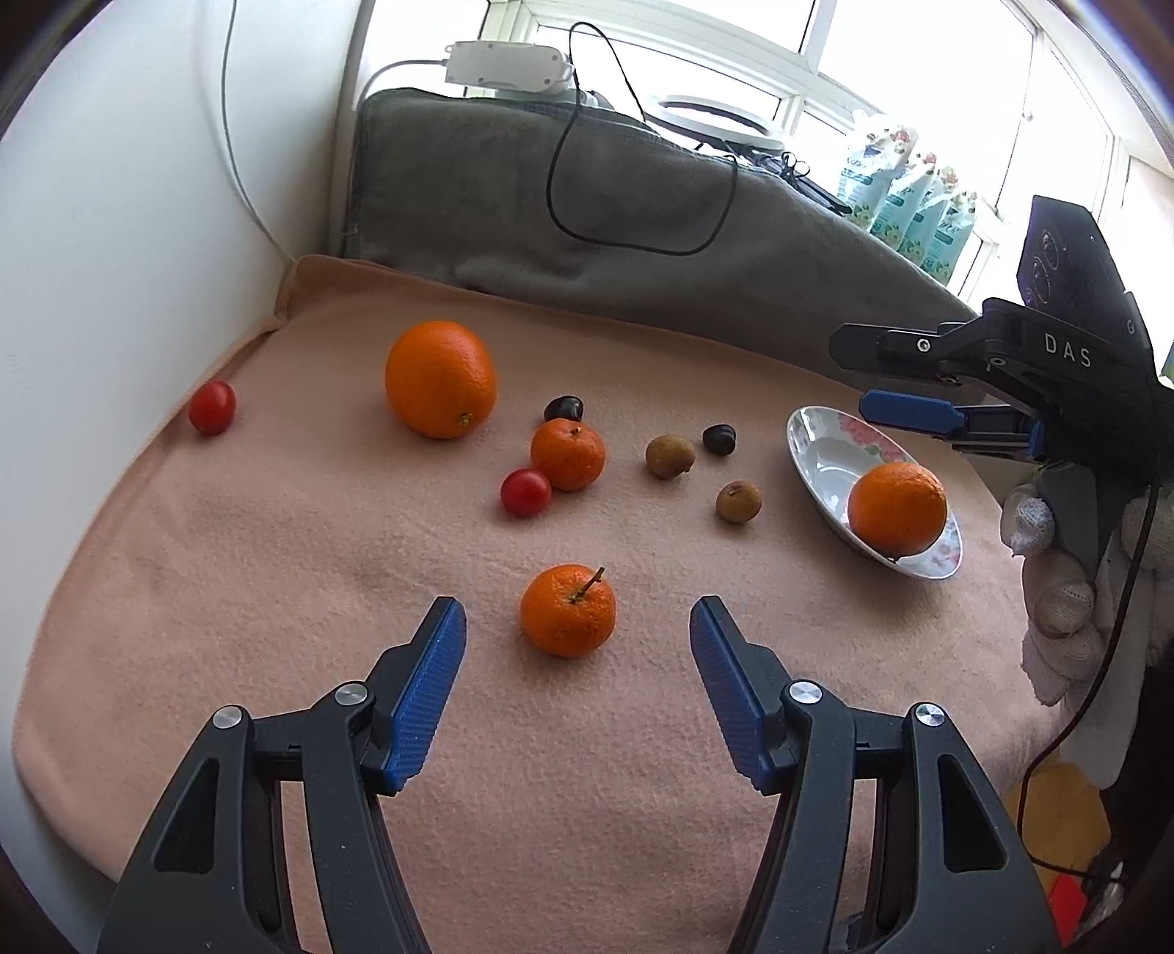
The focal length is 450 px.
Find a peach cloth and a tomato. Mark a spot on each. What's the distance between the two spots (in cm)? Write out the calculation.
Peach cloth: pixel (580, 809), depth ~ 12.7 cm
Tomato: pixel (523, 492), depth ~ 21.7 cm
Offset in the image plane ~ 11.2 cm
Depth offset = 21.7 - 12.7 = 9.0 cm
Total distance = sqrt(offset in the image plane**2 + depth offset**2) = sqrt(11.2**2 + 9.0**2) = 14.4 cm
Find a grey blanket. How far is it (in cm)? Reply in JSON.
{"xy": [450, 177], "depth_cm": 31.1}
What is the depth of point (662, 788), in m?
0.137
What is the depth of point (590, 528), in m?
0.229
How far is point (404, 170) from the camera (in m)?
0.302
